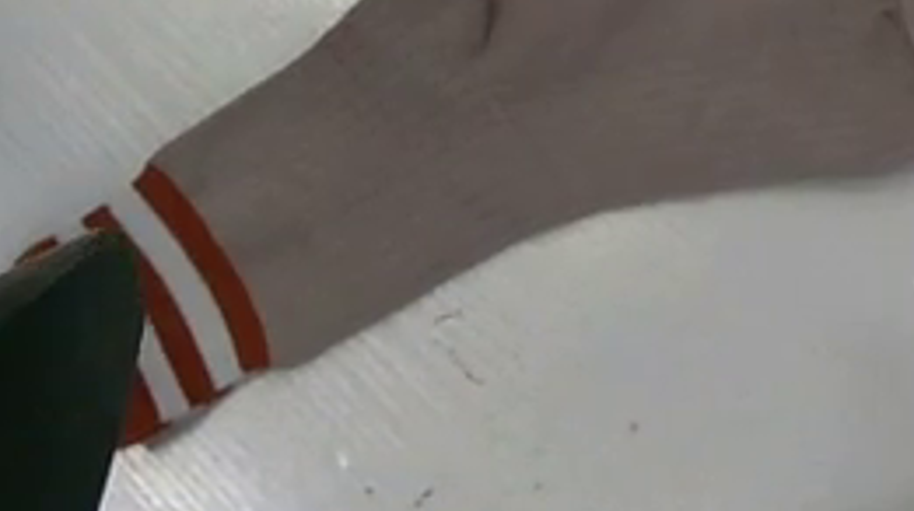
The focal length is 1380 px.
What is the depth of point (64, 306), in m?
0.130
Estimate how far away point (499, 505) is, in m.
0.392
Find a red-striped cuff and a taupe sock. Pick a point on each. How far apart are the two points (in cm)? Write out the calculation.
Red-striped cuff: pixel (208, 337), depth ≈ 40.7 cm
Taupe sock: pixel (527, 85), depth ≈ 41.3 cm
Gap in the image plane ≈ 12.0 cm
Depth gap = 41.3 - 40.7 = 0.6 cm
Distance = sqrt(gap in the image plane^2 + depth gap^2) = sqrt(12.0^2 + 0.6^2) = 12.0 cm
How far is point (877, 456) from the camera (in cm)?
38.7
